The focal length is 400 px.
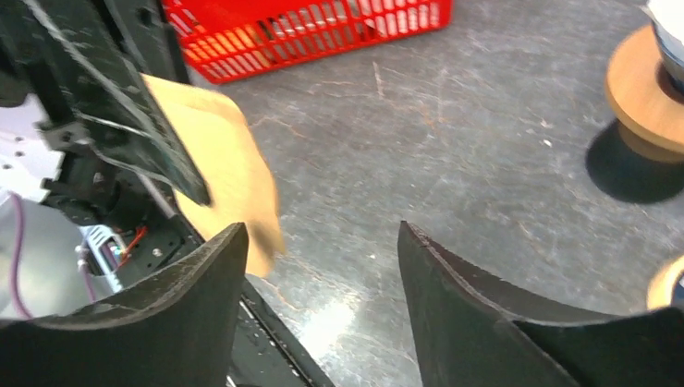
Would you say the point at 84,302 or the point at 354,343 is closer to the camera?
the point at 354,343

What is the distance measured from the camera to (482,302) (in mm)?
78

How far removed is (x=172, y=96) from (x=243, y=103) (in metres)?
0.48

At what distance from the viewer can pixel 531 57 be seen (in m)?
0.50

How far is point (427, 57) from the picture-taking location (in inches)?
21.55

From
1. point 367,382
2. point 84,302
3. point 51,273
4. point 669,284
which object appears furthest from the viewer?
point 51,273

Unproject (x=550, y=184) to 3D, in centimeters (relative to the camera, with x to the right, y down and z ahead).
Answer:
(22.3, -1.0, 43.3)

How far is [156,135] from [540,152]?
41.7 centimetres

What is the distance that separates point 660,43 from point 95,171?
540 millimetres

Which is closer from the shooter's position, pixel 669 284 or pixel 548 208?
pixel 669 284

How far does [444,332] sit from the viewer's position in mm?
88

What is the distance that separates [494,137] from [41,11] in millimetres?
440

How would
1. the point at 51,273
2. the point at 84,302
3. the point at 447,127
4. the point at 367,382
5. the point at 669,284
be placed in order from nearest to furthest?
the point at 669,284
the point at 367,382
the point at 447,127
the point at 84,302
the point at 51,273

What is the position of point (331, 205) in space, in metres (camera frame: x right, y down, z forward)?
(-0.014, 0.015, 0.495)

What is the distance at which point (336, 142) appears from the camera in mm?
532

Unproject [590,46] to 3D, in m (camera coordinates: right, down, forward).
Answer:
(0.300, -0.179, 0.487)

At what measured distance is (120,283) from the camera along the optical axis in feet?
1.74

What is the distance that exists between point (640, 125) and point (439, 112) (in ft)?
0.79

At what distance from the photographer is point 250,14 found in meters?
0.50

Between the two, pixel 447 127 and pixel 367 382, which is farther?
pixel 447 127

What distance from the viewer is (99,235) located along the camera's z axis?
57.9 cm

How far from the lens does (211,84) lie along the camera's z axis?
64.7cm

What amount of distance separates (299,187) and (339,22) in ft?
0.74
